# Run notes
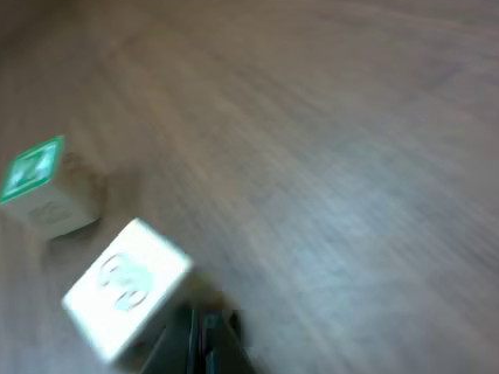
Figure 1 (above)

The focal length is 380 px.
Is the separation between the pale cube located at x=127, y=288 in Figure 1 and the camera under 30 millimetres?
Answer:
nope
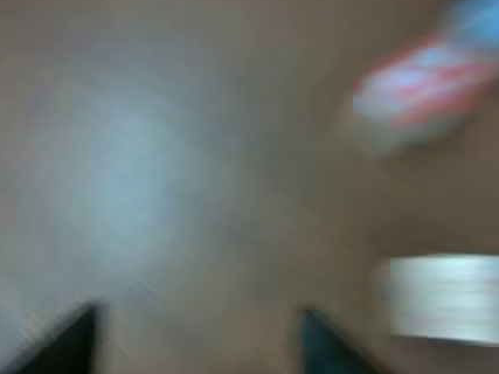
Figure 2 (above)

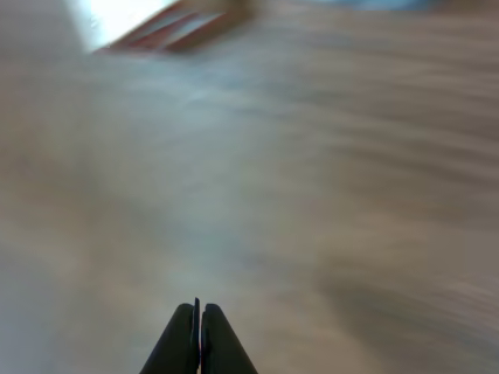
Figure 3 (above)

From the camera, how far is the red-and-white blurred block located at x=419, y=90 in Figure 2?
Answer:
190 millimetres
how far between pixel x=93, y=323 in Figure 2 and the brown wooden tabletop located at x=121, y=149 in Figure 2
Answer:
147 millimetres
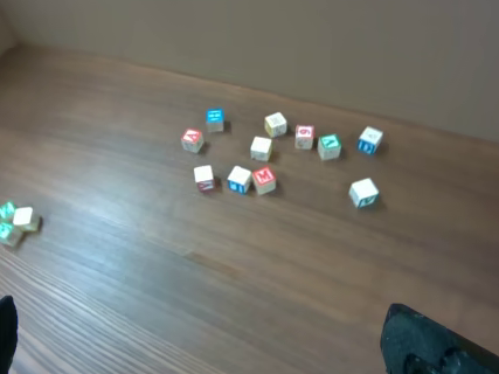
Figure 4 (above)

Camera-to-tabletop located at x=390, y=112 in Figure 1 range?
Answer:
138 millimetres
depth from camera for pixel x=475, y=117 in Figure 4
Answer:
664 millimetres
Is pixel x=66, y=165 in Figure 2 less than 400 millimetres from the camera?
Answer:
yep
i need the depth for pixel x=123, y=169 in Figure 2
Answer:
214 millimetres
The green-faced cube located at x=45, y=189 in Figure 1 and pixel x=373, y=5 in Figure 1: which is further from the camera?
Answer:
pixel x=373, y=5 in Figure 1
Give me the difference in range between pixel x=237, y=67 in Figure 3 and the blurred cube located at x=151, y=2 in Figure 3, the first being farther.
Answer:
28 millimetres
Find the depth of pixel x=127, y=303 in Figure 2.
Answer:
190 millimetres
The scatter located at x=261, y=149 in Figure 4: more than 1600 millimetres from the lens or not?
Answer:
nope
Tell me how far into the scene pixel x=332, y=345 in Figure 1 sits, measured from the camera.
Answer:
100 millimetres
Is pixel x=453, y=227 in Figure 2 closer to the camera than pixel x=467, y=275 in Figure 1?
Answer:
nope
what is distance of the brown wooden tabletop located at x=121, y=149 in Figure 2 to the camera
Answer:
218 millimetres
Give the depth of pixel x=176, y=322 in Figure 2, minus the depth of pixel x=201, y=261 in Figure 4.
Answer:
-404 millimetres
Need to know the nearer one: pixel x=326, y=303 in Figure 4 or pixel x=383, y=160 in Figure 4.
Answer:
pixel x=326, y=303 in Figure 4
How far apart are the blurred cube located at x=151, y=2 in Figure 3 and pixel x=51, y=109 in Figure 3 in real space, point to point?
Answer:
87 millimetres
